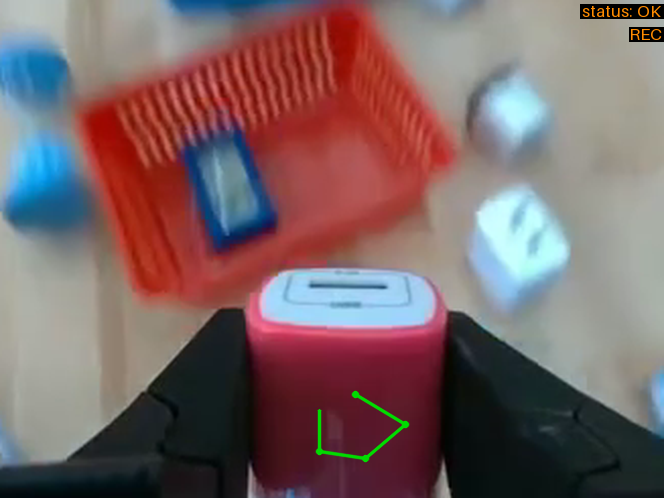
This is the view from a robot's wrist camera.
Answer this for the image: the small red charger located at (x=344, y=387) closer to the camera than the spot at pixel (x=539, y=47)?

yes

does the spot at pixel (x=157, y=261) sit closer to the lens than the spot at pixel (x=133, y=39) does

yes

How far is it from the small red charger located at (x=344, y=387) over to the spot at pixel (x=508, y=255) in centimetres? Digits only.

21.1

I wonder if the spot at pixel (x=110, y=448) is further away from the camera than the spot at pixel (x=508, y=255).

no

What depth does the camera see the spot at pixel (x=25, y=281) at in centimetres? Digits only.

33.9

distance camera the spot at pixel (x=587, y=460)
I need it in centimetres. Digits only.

6.4

